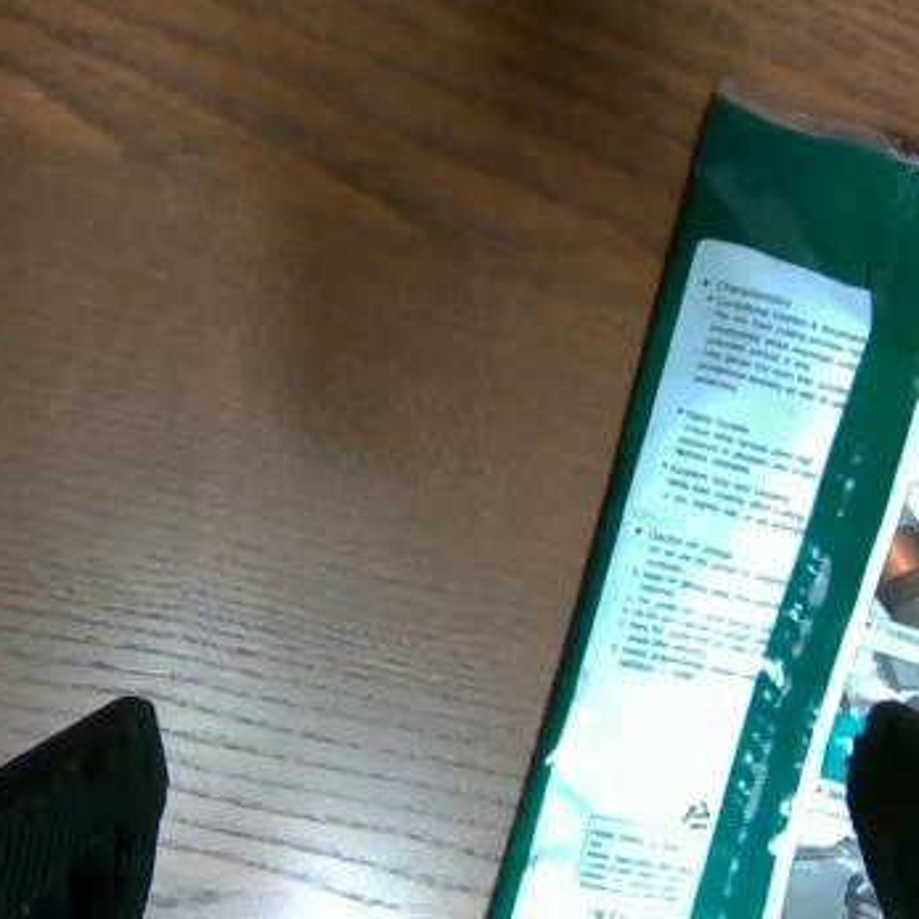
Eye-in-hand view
How far is the pack at <880, 350> from the end effector fingertips? Give it in metres. -> 0.183 m
